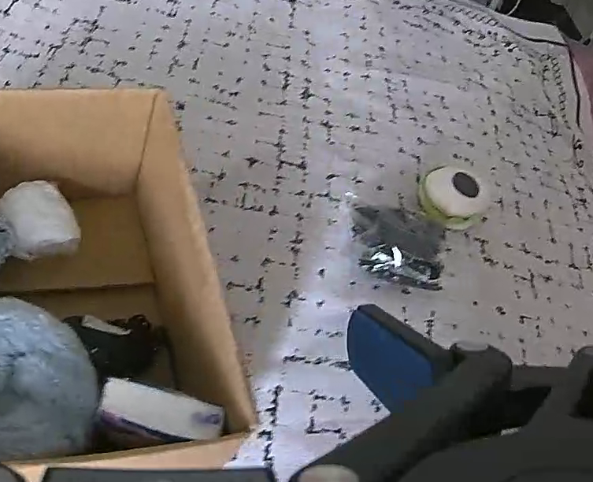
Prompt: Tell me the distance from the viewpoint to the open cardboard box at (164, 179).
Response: 31.3 centimeters

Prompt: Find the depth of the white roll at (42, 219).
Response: 31.0 centimeters

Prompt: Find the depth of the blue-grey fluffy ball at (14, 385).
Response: 22.9 centimeters

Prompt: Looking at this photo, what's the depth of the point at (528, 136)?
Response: 59.9 centimeters

